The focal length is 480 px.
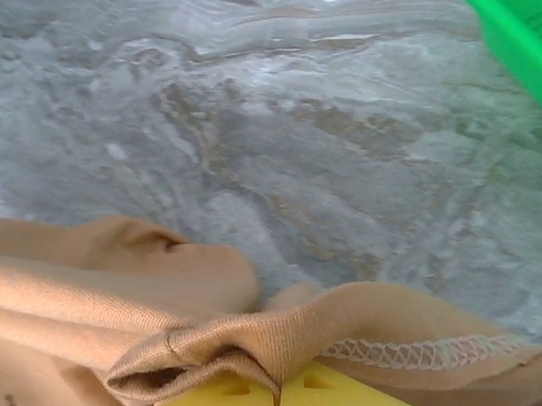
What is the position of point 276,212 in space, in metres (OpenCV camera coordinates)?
(0.005, 0.008, 0.408)

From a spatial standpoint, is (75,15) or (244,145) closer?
(244,145)

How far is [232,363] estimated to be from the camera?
82 millimetres

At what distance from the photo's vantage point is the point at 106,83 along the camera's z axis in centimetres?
55.2

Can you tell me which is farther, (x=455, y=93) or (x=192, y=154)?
(x=192, y=154)

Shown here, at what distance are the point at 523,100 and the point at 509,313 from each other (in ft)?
0.578

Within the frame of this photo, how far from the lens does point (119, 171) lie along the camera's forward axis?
19.14 inches

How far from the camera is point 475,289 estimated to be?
33.3cm

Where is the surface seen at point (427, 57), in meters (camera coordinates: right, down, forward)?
(0.142, -0.132, 0.431)

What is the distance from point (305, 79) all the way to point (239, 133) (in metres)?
0.083

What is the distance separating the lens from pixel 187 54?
532 millimetres

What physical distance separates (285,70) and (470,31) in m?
0.175

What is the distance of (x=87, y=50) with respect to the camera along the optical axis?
1.945ft

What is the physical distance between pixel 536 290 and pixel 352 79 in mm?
239

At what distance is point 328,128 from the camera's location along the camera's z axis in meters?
0.430

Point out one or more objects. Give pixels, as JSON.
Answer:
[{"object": "white-stitched hem", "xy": [415, 349]}, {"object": "t-shirt", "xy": [62, 279]}]

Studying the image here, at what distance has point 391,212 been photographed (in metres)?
0.377

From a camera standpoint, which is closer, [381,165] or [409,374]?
[409,374]
